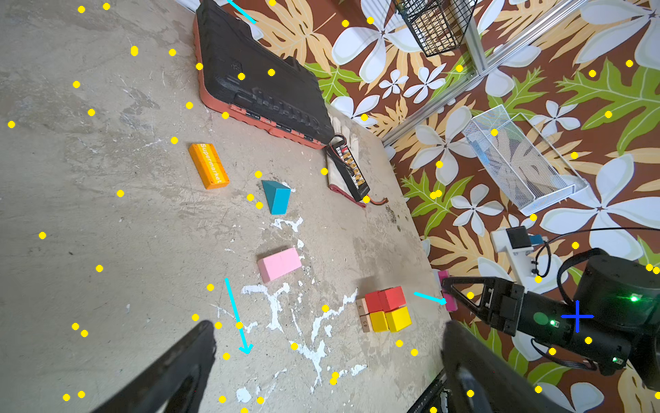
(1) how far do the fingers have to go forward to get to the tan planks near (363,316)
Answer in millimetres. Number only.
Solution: 216
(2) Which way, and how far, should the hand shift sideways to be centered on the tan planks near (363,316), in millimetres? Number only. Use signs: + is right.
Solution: 64
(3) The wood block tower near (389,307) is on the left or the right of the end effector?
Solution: right
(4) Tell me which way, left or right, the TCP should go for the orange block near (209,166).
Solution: left
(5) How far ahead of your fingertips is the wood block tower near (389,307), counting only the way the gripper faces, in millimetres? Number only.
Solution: 206
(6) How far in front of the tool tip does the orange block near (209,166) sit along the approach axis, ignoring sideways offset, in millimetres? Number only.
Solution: 229
